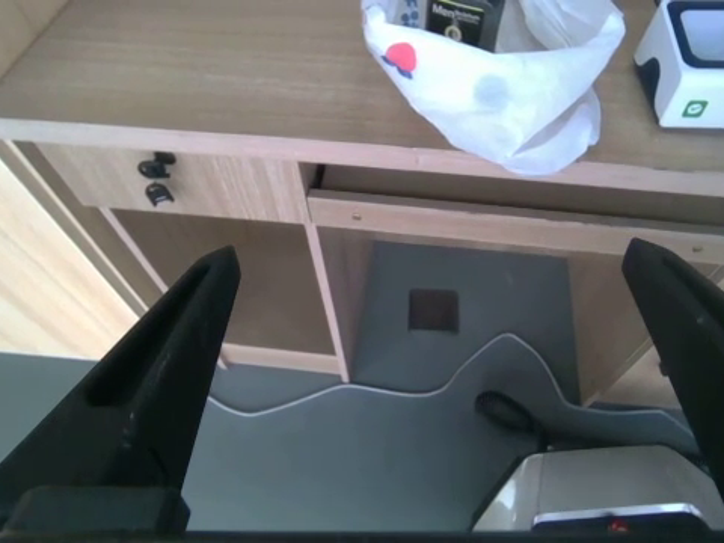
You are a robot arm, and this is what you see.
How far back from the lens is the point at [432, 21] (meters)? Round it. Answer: 0.46 meters
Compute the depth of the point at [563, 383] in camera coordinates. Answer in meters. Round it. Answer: 1.07 meters
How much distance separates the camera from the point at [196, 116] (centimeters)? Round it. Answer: 51 centimeters
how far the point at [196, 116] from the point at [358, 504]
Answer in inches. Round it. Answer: 30 inches
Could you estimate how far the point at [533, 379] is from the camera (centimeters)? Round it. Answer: 108 centimeters
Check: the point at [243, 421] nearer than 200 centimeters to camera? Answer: Yep
